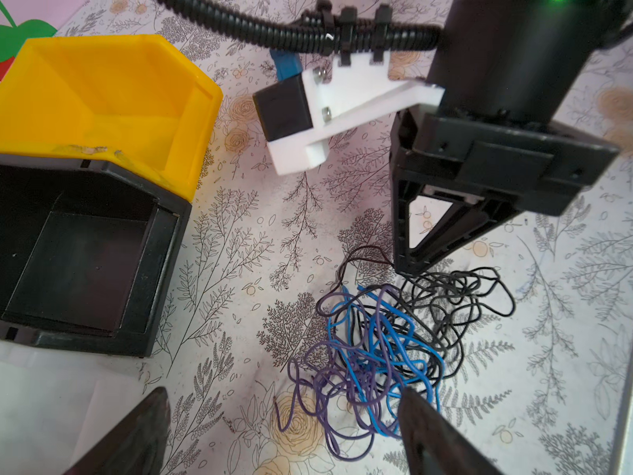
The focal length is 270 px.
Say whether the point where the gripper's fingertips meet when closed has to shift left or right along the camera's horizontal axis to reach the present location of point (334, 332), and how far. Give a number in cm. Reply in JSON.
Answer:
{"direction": "right", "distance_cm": 2.5}

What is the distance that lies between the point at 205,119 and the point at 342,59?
0.582ft

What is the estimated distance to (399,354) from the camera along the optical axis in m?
0.18

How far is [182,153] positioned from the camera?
0.736ft

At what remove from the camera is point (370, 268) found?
230 mm

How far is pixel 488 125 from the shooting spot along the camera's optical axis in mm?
107

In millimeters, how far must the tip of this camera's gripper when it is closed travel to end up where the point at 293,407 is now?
120

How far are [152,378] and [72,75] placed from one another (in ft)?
0.96

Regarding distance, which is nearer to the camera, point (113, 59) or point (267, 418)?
point (267, 418)

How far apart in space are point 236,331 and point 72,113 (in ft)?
0.96

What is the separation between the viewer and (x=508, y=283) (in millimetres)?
226

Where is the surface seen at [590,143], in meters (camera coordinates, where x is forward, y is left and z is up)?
(0.105, -0.093, 0.030)

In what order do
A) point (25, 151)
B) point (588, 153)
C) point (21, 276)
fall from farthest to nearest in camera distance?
point (21, 276) → point (25, 151) → point (588, 153)

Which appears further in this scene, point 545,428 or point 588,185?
point 545,428

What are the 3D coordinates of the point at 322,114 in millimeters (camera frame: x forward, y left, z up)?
(126, -2, 53)

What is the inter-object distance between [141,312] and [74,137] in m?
0.23

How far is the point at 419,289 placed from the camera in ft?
0.74

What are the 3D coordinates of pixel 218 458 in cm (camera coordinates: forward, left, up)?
(18.0, 7.2, -15.1)

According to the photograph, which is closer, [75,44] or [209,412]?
[209,412]

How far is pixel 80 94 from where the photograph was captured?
269 mm

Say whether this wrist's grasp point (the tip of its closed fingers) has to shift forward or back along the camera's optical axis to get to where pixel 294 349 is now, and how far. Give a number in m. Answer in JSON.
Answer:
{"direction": "forward", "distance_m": 0.116}

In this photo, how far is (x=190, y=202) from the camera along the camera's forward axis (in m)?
0.22

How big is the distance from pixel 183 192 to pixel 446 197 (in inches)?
7.63

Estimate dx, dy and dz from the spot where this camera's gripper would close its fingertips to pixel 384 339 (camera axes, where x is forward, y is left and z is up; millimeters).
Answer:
(82, -54, -6)

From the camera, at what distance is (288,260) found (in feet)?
0.76

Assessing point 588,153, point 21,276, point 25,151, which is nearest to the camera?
point 588,153

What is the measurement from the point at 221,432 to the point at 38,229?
10.28 inches
